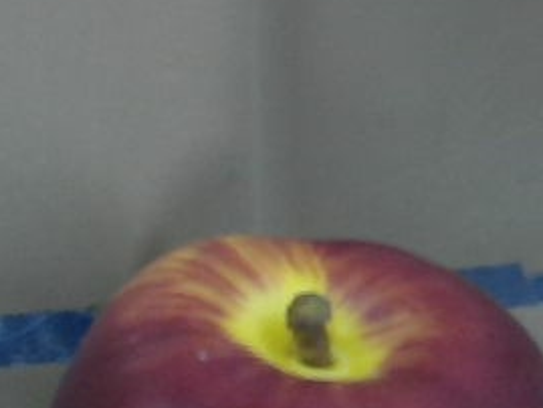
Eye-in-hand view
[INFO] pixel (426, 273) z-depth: 17 centimeters
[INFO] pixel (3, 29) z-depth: 17 centimeters
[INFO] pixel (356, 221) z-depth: 20 centimeters
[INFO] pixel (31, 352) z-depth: 18 centimeters
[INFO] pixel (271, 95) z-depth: 19 centimeters
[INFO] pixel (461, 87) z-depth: 20 centimeters
